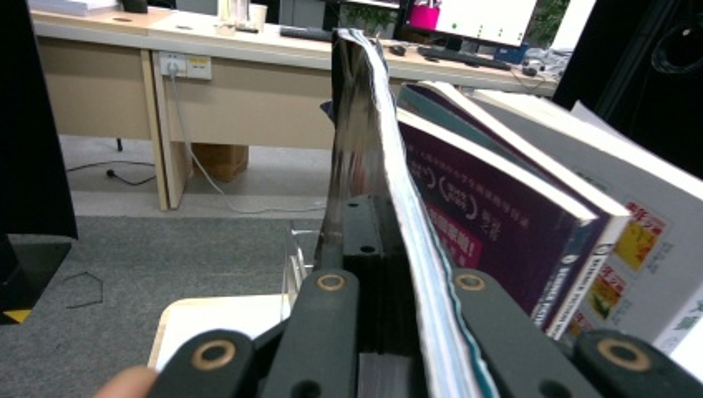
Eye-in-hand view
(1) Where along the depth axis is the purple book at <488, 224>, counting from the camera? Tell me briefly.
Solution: In camera coordinates, the purple book at <488, 224> has a depth of 15.4 centimetres.
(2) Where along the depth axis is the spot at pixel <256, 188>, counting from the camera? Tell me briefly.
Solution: In camera coordinates, the spot at pixel <256, 188> has a depth of 183.8 centimetres.
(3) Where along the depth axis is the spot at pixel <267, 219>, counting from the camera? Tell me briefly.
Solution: In camera coordinates, the spot at pixel <267, 219> has a depth of 162.8 centimetres.
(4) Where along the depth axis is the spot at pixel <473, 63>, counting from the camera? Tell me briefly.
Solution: In camera coordinates, the spot at pixel <473, 63> has a depth of 163.0 centimetres.
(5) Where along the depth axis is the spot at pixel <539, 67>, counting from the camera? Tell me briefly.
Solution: In camera coordinates, the spot at pixel <539, 67> has a depth of 169.1 centimetres.
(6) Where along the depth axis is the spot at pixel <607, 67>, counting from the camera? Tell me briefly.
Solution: In camera coordinates, the spot at pixel <607, 67> has a depth of 124.9 centimetres.
